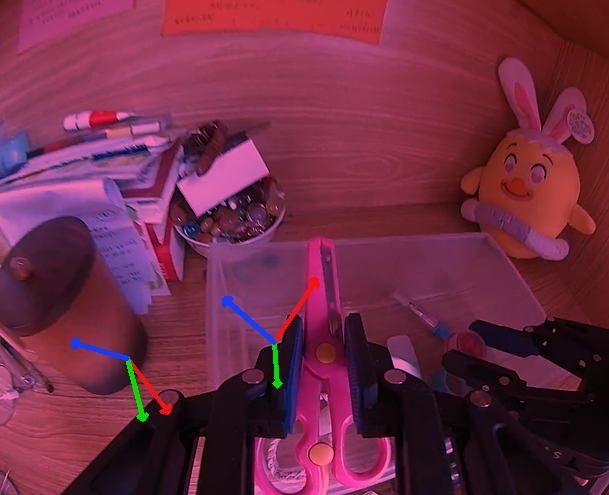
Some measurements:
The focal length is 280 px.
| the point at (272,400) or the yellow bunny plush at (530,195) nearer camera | The point at (272,400). |
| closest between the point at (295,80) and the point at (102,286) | The point at (102,286). |
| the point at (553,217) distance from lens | 24 centimeters. |
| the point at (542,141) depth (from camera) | 24 centimeters. |
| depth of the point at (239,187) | 22 centimeters. |
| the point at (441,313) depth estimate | 25 centimeters. |
